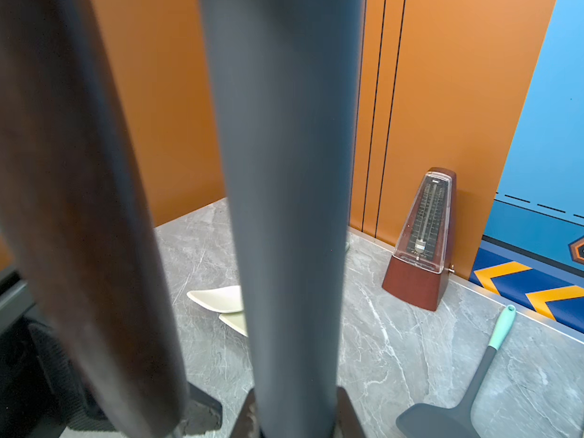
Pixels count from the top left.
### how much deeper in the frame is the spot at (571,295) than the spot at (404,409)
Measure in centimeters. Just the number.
10.9

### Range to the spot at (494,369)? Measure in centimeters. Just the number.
42.3

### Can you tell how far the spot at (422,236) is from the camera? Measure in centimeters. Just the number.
49.5

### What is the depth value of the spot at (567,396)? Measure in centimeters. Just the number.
39.0

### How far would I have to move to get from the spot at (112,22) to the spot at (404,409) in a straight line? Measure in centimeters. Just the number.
76.4

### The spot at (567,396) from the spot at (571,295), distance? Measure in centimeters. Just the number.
16.9

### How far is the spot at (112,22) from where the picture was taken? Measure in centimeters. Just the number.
60.3

